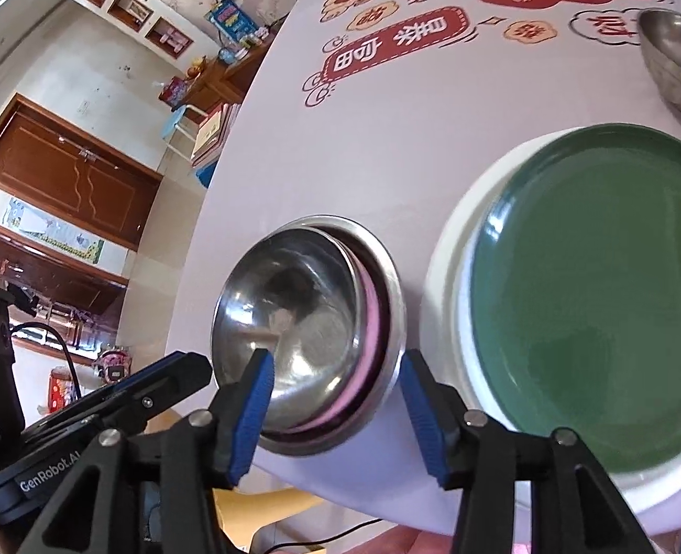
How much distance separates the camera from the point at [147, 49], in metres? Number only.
2.567
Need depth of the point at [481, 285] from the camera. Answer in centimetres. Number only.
15.2
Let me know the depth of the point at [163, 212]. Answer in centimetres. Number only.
265.1
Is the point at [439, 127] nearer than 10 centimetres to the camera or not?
nope
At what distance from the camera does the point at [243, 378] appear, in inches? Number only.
4.0
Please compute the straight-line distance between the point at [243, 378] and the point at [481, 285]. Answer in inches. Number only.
4.7
